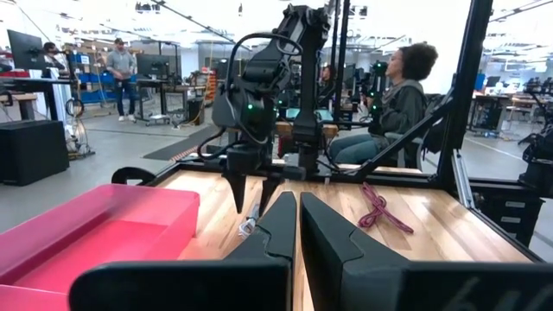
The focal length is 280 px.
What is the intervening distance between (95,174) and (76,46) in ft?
8.040

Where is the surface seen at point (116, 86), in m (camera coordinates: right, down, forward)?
(-2.722, -1.195, 4.654)

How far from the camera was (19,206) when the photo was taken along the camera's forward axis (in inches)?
87.21

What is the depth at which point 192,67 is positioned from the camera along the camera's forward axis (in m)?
4.859

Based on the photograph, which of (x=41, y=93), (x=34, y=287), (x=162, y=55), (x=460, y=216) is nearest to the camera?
(x=34, y=287)

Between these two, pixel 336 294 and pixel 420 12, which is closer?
pixel 336 294

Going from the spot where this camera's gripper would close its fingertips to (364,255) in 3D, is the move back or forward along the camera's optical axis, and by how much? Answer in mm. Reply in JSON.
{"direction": "back", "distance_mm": 48}

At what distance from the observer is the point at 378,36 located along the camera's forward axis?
13.479ft

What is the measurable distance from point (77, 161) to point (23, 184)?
0.724 metres

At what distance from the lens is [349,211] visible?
0.578 meters

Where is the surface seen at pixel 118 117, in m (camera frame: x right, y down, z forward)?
(-3.006, -0.772, 5.229)

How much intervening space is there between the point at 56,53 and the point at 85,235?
415.0 centimetres

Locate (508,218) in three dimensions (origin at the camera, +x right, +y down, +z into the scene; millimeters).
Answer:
(590, 156, 710)

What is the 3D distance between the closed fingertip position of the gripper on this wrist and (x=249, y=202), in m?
0.500

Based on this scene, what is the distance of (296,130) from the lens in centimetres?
69.9

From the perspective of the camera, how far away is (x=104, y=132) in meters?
4.520

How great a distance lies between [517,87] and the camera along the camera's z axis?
4.257 m

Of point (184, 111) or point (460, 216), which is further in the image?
point (184, 111)

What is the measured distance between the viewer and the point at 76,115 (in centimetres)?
351.6

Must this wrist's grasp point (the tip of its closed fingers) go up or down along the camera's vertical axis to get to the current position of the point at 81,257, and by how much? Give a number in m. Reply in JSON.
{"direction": "down", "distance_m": 0.120}

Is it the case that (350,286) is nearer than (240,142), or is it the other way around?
(350,286)

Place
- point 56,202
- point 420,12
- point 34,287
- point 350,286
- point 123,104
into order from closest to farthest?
1. point 350,286
2. point 34,287
3. point 56,202
4. point 420,12
5. point 123,104

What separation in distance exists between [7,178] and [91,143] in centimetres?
146.9

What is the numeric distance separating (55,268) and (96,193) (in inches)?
5.43

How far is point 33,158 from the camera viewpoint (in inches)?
103.22

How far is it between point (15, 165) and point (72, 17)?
8.754ft

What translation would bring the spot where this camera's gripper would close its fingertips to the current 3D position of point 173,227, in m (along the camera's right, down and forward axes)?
(-0.154, 0.076, 0.270)
